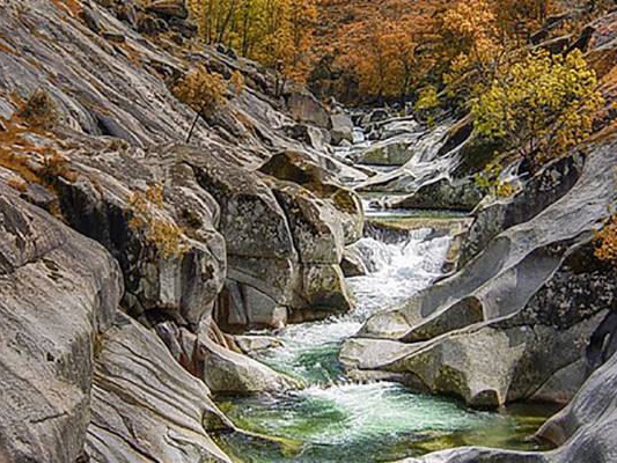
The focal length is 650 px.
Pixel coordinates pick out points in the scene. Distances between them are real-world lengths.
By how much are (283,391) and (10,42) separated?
20790mm

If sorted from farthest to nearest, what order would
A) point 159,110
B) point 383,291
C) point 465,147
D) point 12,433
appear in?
point 465,147 > point 159,110 > point 383,291 > point 12,433

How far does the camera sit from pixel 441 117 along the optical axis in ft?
244

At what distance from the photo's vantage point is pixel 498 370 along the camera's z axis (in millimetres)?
20818

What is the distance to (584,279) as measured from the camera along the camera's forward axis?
20.3 meters

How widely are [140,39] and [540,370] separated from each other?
4324 centimetres

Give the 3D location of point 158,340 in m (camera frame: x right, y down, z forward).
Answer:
(-4.29, 3.12, 18.51)

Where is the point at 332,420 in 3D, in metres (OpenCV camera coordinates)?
(0.74, 5.74, 19.67)

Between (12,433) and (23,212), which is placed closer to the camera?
(12,433)

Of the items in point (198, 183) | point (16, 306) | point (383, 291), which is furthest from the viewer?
point (383, 291)

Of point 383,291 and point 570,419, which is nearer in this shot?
point 570,419

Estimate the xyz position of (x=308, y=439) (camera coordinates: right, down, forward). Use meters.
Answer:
(0.00, 5.82, 18.19)

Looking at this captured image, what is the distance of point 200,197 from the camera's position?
2537 centimetres

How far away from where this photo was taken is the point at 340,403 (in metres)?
21.1

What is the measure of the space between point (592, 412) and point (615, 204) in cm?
914

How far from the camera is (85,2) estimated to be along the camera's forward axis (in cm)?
4808

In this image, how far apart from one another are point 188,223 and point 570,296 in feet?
42.5

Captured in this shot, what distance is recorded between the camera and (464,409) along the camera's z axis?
2029cm

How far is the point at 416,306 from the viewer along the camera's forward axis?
26.9 m

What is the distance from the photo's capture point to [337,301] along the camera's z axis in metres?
30.5

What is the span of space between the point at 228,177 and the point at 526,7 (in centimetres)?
5352

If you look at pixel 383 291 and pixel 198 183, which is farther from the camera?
pixel 383 291

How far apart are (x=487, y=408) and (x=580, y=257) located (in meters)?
5.59
